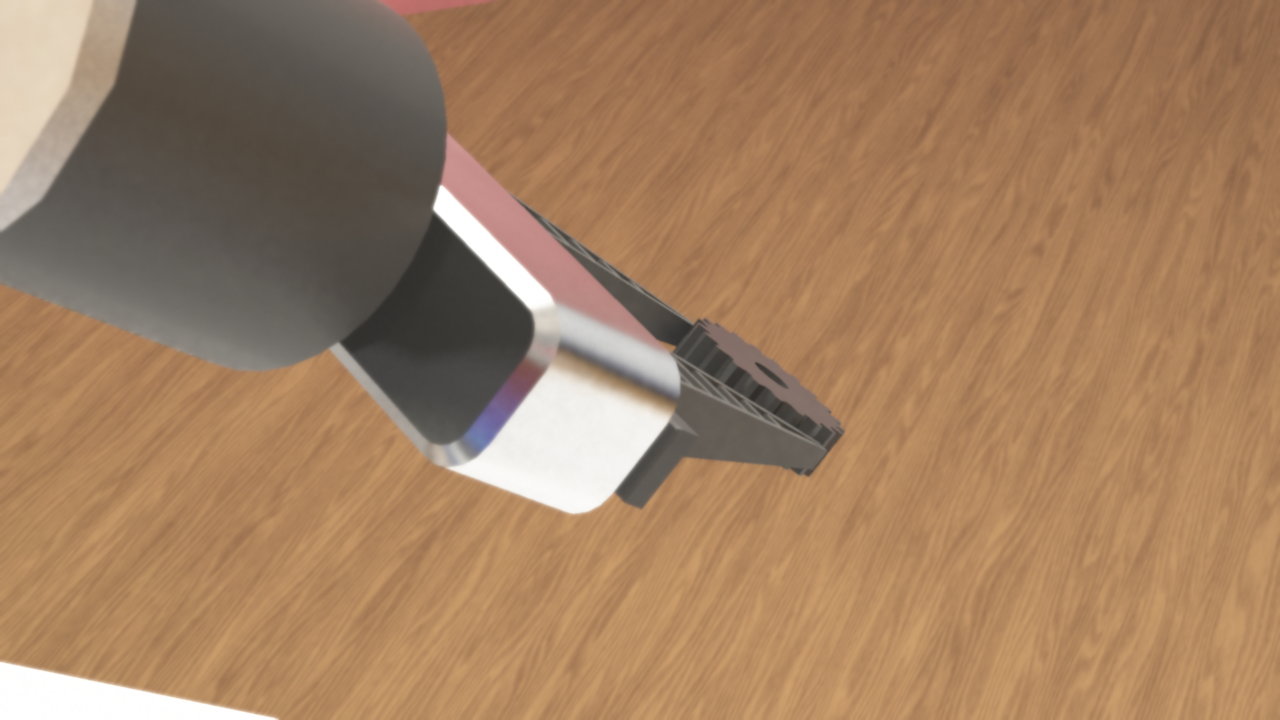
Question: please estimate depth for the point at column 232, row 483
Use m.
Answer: 2.59

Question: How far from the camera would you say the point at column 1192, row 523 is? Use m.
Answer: 2.51

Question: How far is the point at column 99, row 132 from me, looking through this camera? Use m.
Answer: 0.36

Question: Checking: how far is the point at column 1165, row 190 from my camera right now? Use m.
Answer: 3.13

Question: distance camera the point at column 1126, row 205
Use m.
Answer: 3.10

